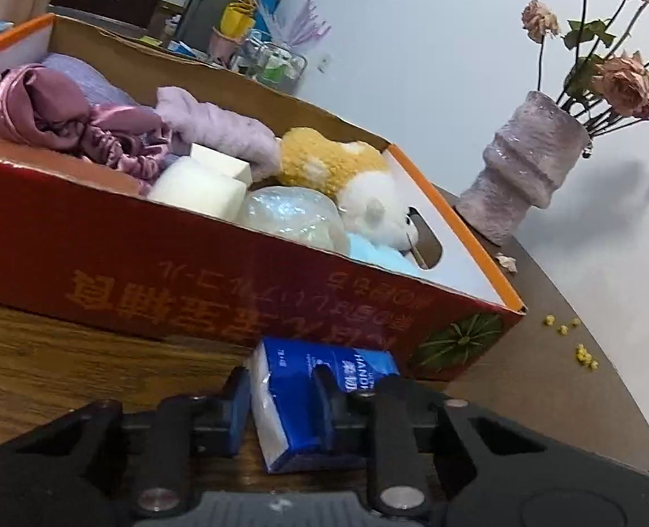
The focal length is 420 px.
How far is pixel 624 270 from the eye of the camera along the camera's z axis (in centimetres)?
59.4

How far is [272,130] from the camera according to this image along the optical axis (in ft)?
1.12

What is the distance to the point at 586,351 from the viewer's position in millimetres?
487

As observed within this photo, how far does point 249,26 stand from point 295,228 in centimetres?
240.5

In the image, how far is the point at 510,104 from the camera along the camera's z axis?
879mm

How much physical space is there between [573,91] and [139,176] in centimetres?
56.6

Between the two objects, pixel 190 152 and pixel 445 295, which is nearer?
pixel 445 295

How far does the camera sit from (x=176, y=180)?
0.514 ft

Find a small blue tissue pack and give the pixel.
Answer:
[340, 377]

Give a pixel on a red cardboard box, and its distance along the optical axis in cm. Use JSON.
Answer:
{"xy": [60, 248], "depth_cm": 11.9}

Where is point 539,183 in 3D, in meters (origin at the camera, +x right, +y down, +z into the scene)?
(0.321, -0.119, 0.556)

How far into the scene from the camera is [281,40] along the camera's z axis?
2063 millimetres

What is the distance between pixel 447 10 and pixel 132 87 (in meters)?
1.18

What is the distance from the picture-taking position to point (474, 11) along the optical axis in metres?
1.00

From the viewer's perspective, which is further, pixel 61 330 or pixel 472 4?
pixel 472 4

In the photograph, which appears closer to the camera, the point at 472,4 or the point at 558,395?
the point at 558,395

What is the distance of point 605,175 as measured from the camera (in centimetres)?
65.0

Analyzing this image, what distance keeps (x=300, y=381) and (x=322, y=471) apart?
0.135 ft

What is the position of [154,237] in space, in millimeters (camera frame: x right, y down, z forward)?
(-54, -9, 127)
